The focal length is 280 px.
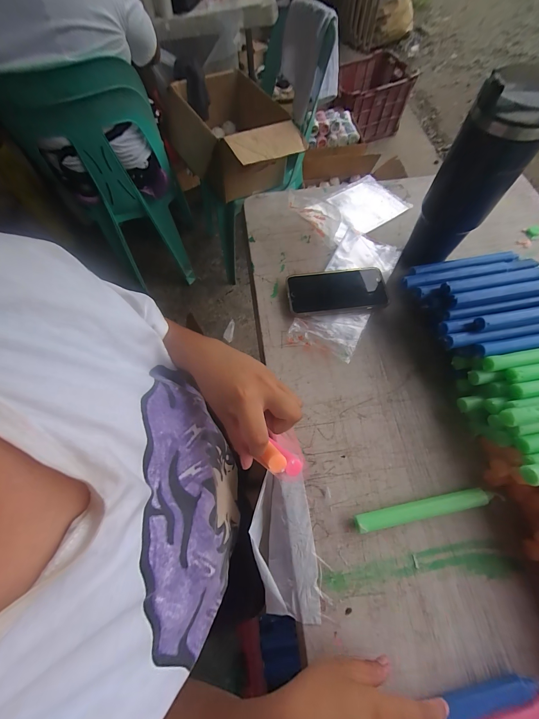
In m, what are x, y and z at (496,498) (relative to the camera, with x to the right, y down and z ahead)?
(0.272, 0.167, 0.333)

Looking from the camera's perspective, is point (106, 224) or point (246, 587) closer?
point (246, 587)

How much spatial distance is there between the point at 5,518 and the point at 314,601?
11.93 inches

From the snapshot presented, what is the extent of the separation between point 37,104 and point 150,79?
45.3 cm

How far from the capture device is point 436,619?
0.290m

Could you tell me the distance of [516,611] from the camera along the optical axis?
0.955 ft

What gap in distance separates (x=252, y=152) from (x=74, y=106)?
0.459m

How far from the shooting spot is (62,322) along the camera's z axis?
0.683ft

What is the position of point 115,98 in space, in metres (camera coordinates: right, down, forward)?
(-0.386, -0.653, 0.702)

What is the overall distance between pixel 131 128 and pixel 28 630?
1.064m

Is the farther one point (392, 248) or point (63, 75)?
point (63, 75)

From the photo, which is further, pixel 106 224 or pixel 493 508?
pixel 106 224

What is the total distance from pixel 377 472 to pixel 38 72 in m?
1.046

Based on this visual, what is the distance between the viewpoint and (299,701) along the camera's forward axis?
0.213 meters

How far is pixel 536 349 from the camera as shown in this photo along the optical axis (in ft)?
1.167

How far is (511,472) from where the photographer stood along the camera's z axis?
1.043 ft

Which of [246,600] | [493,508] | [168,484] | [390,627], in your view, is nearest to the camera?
[168,484]

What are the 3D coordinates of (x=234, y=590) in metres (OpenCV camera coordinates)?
(-0.061, 0.399, 0.464)

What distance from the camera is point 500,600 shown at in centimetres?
29.7

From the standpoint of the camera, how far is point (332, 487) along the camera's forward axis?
345mm

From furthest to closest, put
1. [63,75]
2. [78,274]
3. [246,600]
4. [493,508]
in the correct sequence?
[63,75] > [246,600] > [493,508] > [78,274]

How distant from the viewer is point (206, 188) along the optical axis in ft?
4.393

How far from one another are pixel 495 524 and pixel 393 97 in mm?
2245
